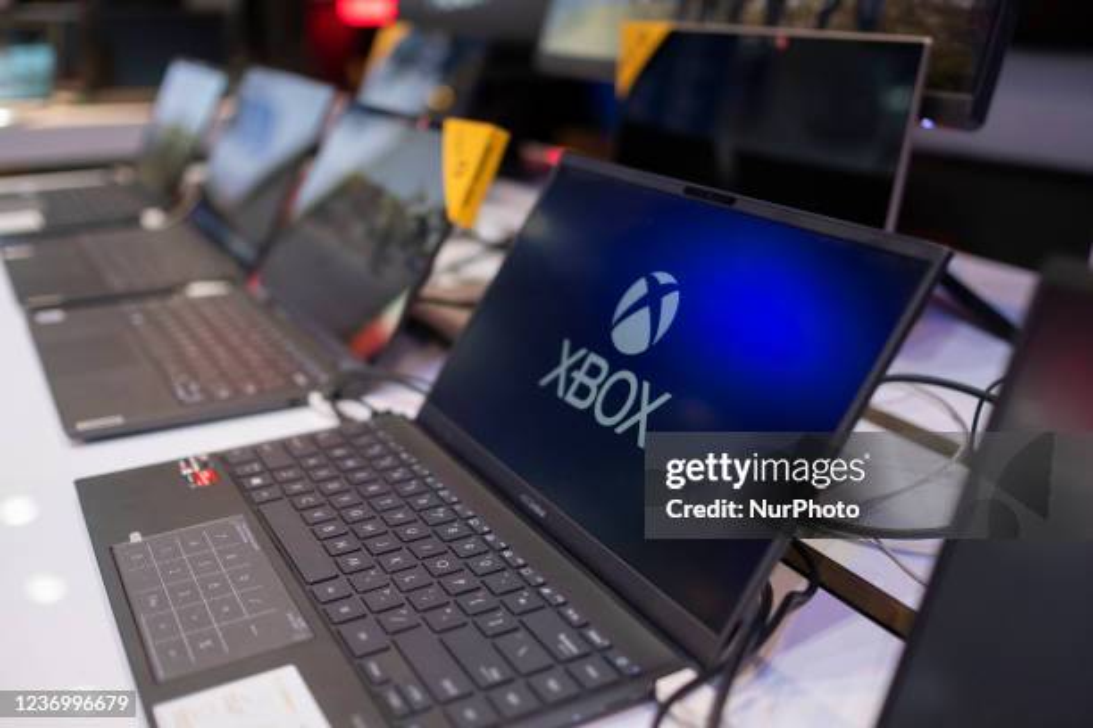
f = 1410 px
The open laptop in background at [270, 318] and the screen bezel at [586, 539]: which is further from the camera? the open laptop in background
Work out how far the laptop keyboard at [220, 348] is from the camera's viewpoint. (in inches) about 42.9 in
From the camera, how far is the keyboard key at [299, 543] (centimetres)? about 81.3 cm
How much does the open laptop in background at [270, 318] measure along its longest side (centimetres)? about 34.6 cm
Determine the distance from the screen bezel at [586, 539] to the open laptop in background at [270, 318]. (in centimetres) about 46.3 cm
